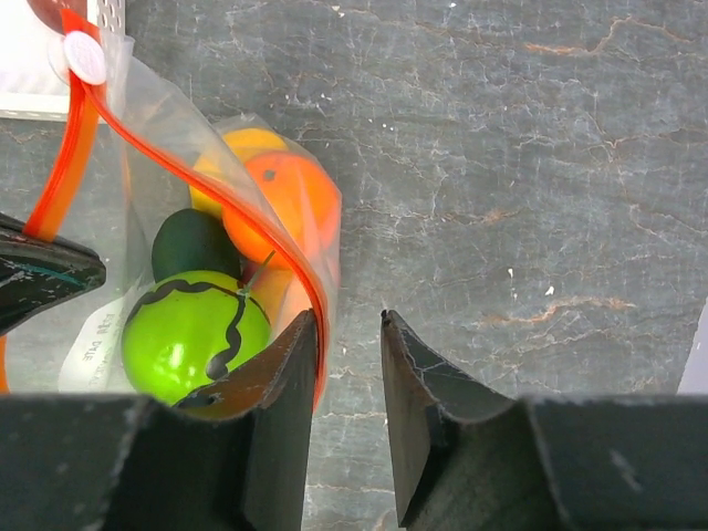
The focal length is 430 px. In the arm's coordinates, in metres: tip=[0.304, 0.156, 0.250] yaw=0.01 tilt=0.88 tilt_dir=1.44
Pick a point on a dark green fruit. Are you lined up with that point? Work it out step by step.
Dark green fruit: at (193, 242)
Going straight down, the gripper lands at: (306, 280)
Offset right in the picture ≈ -0.078 m
Offset up in the picture ≈ 0.030 m
Picture right, in the arm's axes = (cos(yaw), sin(yaw)) = (cos(0.01), sin(0.01)) = (1.000, 0.010)
Picture up, in the arm's axes = (-sin(yaw), cos(yaw)) = (-0.010, 1.000)
Move = offset right × picture right + offset up × picture up = -0.078 × (1.000, 0.010) + 0.030 × (-0.010, 1.000) = (-0.078, 0.029) m
Target = tip + move = (0.304, 0.156) + (-0.078, 0.029) = (0.226, 0.185) m
Length of the move = √((-0.078)² + 0.029²) = 0.083 m
Lined up (within 0.02 m)? 0.083 ≥ 0.02, so no
